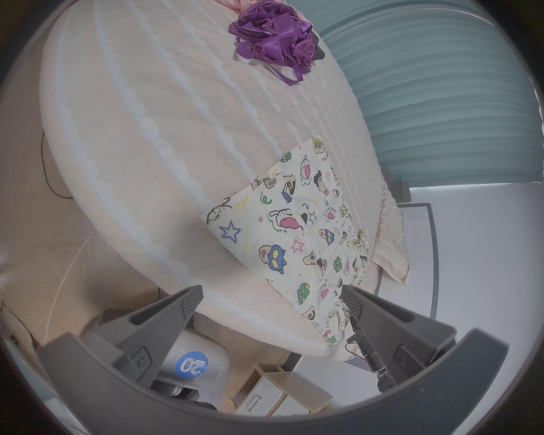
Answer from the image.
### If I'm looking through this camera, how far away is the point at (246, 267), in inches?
7.6 in

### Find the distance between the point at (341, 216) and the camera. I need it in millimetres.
406 mm

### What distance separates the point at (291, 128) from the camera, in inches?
10.8 in

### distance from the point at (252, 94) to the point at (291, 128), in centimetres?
10.4 cm

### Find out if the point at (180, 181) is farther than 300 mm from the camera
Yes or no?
No

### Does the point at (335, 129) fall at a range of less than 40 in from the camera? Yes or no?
Yes

